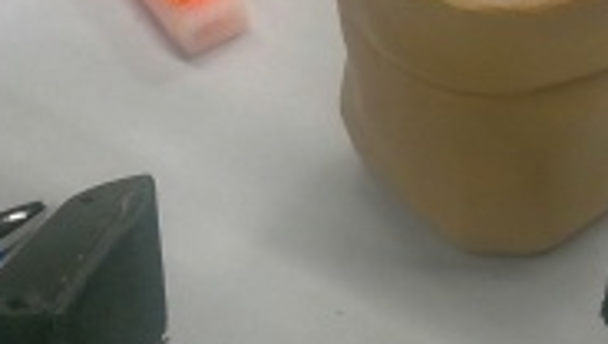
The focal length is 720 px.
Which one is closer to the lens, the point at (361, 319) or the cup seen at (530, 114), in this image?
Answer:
the cup seen at (530, 114)
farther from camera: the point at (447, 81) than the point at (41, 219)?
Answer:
no
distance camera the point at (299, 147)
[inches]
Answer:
8.1 inches
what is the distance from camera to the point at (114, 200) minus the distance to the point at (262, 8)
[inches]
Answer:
-6.1 inches
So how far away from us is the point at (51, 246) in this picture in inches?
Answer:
3.3 inches
